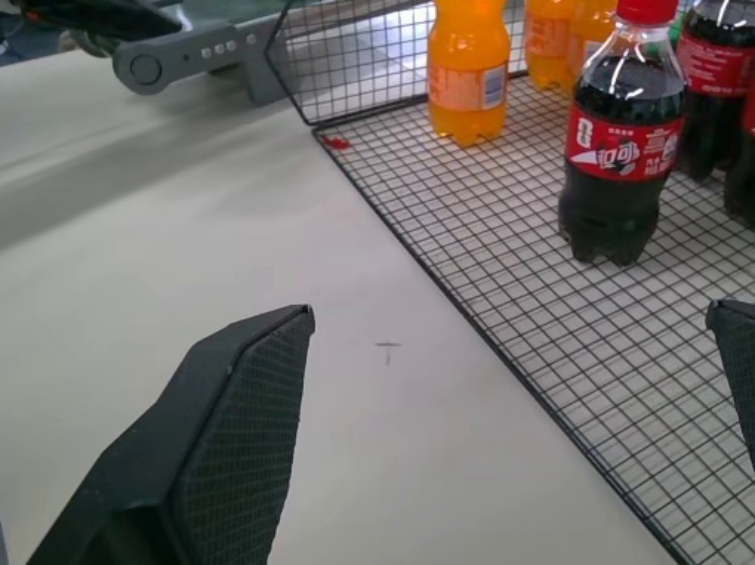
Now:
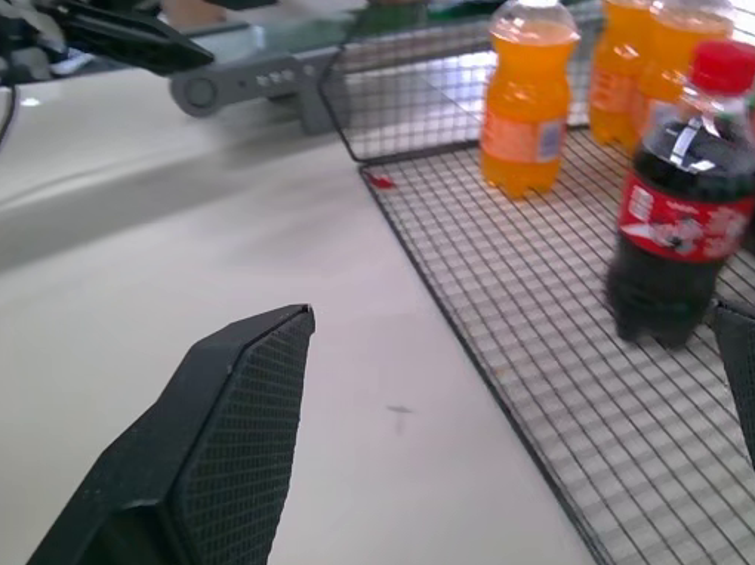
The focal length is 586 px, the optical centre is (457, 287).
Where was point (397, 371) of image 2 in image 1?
[379, 312]
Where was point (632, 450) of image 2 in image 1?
[599, 354]
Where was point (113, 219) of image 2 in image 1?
[76, 203]
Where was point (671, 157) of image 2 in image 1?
[608, 88]
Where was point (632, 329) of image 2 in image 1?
[588, 250]
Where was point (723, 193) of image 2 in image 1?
[656, 115]
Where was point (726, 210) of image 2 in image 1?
[661, 132]
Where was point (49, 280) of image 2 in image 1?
[24, 266]
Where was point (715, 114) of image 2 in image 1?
[644, 45]
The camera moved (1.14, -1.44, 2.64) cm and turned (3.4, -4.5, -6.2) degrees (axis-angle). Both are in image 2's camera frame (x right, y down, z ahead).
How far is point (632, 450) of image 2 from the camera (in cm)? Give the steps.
Match in image 1: (599, 354)
Lens distortion: small
Without the rotation = (599, 354) rotated by (-3.4, 4.5, 6.2) degrees = (640, 409)
Disparity in y = 409 - 450 = -41 px
Pixels from centre = 409 - 287 = 122 px
Depth = (focal length * move down - pixels from centre * move ahead) / disparity = (586 * (-1.44) - 122 * 2.64) / (-41) = (-843.84 - 322.08) / (-41) = -1165.92 / (-41) = 28.4 cm
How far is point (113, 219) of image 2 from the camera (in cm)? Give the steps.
Match in image 1: (76, 203)
Lens distortion: small
Without the rotation = (76, 203) rotated by (-3.4, 4.5, 6.2) degrees = (150, 205)
Disparity in x = 150 - 113 = 37 px
Pixels from centre = 150 - 457 = -307 px
Depth = (focal length * move right - pixels from centre * move ahead) / disparity = (586 * 1.14 - (-307) * 2.64) / 37 = (668.04 - (-810.48)) / 37 = 1478.52 / 37 = 40.0 cm
